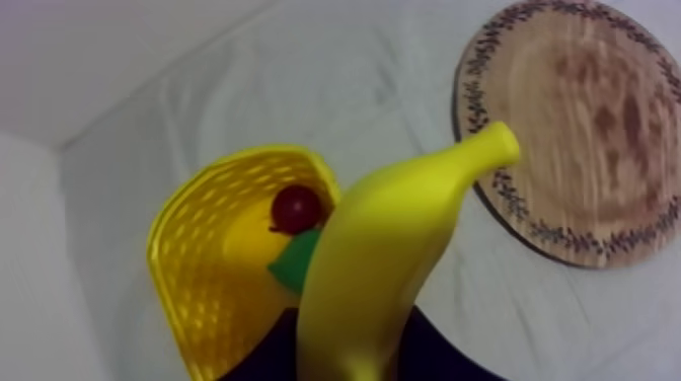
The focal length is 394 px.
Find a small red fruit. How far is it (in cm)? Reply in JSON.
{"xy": [297, 207], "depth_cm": 37.9}
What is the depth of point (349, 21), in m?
0.45
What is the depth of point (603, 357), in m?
0.33
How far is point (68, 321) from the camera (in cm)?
40.3
